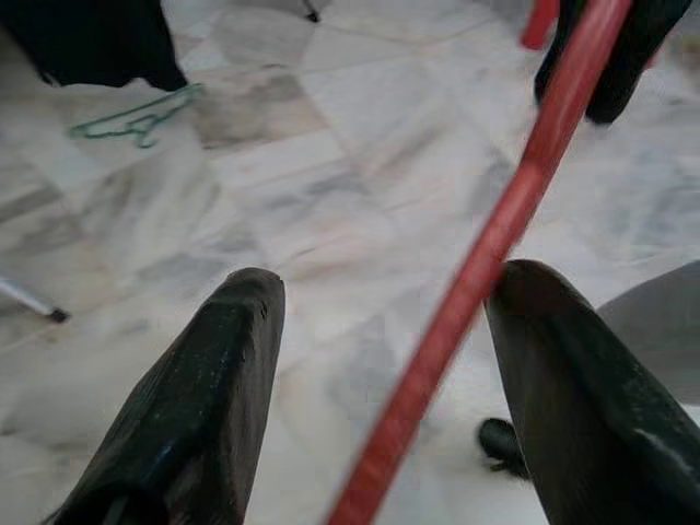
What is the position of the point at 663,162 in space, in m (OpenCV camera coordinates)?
(0.700, -0.221, 0.992)

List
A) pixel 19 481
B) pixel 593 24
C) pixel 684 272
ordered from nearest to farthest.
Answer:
pixel 593 24 → pixel 684 272 → pixel 19 481

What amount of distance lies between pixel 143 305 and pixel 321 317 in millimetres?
374

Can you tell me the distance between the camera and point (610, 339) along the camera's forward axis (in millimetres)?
66

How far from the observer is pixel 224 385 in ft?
0.193

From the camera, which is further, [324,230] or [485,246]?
[324,230]

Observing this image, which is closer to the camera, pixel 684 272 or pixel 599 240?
pixel 684 272

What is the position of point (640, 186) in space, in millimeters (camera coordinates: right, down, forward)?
(631, -162, 966)

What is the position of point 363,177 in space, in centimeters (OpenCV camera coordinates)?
(2.3, -19.2, 102.6)

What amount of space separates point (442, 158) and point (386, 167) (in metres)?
0.134

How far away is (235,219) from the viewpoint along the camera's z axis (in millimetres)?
995

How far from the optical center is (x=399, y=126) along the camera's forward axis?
109.6 cm

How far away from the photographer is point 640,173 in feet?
3.220

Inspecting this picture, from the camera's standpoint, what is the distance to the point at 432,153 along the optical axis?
41.18 inches

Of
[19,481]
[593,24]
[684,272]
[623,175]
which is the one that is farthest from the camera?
[623,175]

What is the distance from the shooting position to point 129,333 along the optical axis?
2.919 feet

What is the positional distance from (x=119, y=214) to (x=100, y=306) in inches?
9.00

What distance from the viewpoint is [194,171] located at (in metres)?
1.072

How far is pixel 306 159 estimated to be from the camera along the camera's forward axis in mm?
1065

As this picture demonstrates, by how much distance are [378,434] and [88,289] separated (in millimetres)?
1034

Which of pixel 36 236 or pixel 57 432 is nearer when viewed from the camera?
pixel 57 432

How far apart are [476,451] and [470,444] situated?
13 millimetres

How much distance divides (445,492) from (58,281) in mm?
889
